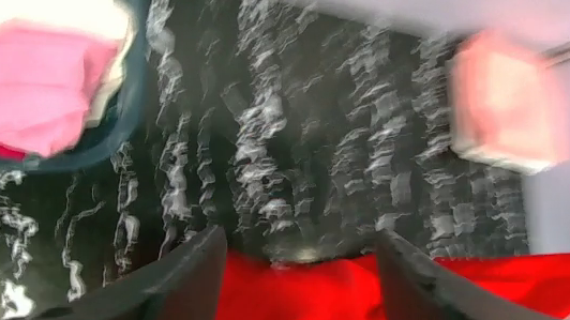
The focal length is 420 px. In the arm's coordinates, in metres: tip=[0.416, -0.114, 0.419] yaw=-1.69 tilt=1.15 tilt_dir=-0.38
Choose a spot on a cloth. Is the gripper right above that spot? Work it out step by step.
Cloth: pixel (30, 79)
Going straight down, the gripper lands at: (133, 257)
Gap right in the image ≈ -0.117 m
Gap up in the image ≈ 0.151 m
Image right, in the arm's axes = (cos(yaw), sin(yaw)) = (cos(-1.69), sin(-1.69)) = (-0.119, -0.993)
Image up, in the arm's axes = (-sin(yaw), cos(yaw)) = (0.993, -0.119)
Move = gap right * image right + gap up * image up = -0.117 * (-0.119, -0.993) + 0.151 * (0.993, -0.119) = (0.164, 0.098) m
Goal = tip + move = (0.416, -0.114) + (0.164, 0.098) = (0.580, -0.016) m
Distance to move = sqrt(0.164^2 + 0.098^2) = 0.191 m
Lined up (within 0.02 m)? 0.191 >= 0.02, so no
